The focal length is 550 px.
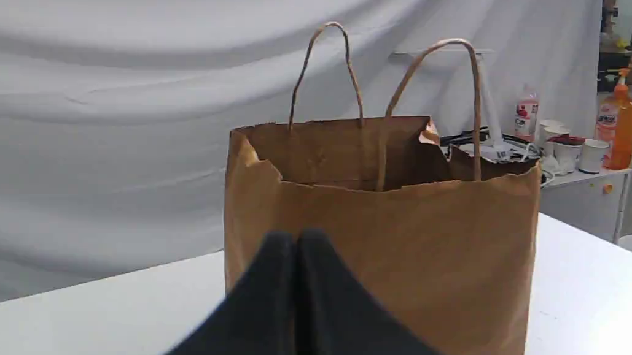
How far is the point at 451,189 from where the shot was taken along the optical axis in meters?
0.351

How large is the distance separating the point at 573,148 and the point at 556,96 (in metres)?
0.351

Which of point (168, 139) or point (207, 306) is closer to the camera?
point (207, 306)

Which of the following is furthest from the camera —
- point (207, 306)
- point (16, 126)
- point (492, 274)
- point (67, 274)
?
point (67, 274)

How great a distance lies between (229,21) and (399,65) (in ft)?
2.034

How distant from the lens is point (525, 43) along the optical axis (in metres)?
1.969

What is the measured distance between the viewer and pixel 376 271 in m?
0.362

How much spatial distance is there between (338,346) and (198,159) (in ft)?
4.254

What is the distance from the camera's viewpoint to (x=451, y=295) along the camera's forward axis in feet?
1.282

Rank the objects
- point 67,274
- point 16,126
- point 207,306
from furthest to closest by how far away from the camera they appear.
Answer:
1. point 67,274
2. point 16,126
3. point 207,306

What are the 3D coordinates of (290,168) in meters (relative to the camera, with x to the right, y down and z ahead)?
(-0.024, -0.008, 0.514)

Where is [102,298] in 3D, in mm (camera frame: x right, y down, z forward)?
(-273, 154, 713)

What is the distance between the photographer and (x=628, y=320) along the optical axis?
70.3 centimetres

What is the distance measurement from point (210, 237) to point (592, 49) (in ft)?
5.012

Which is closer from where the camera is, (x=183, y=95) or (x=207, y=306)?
(x=207, y=306)

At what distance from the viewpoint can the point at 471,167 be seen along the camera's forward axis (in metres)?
0.436

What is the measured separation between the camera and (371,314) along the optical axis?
0.278 ft

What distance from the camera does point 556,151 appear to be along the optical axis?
1.859 metres

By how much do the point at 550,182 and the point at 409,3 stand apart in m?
0.699

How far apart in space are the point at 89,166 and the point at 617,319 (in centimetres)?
100.8

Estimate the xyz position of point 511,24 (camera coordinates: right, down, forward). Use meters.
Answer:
(0.652, -0.513, 1.860)

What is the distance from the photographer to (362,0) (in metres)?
1.411

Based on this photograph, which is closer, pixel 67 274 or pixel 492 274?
pixel 492 274
